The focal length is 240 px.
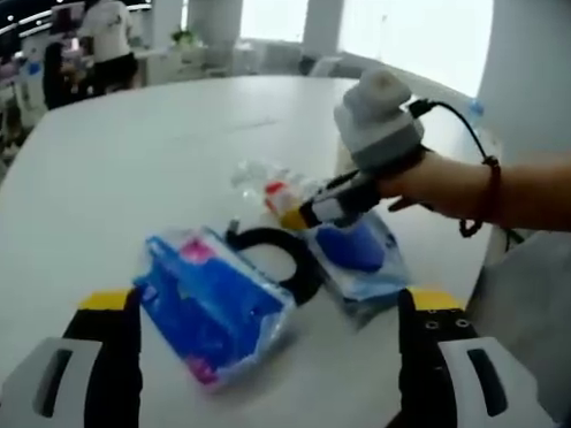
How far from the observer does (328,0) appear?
2.101 metres

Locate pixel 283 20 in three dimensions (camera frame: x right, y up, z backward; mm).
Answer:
(29, 2811, -2758)

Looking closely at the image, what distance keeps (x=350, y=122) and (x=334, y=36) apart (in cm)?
298.6

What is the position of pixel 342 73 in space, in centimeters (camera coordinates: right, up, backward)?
(70.0, 162.5, -247.3)

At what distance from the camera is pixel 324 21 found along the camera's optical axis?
2308mm

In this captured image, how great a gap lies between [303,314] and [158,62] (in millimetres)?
3125

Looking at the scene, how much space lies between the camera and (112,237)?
24.6 centimetres

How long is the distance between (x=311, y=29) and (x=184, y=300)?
134.22 inches

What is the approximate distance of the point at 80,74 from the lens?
1.367 metres

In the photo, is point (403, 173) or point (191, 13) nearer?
point (403, 173)

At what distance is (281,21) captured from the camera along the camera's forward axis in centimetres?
280.0

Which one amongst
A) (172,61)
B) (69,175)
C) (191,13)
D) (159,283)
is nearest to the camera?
(159,283)

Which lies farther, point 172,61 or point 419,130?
point 172,61

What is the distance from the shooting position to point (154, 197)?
31.5cm

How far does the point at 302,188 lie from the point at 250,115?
1.351ft

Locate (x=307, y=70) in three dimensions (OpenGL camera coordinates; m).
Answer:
(0.271, 1.558, -2.351)

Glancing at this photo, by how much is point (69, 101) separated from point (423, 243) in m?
2.515

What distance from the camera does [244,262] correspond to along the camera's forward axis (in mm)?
220

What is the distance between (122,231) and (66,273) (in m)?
0.095

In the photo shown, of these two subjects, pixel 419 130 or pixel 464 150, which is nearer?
pixel 419 130

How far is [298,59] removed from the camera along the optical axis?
2.259m

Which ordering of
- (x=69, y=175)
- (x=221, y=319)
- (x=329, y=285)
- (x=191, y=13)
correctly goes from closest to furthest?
1. (x=221, y=319)
2. (x=329, y=285)
3. (x=69, y=175)
4. (x=191, y=13)

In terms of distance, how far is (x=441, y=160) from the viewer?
0.181m
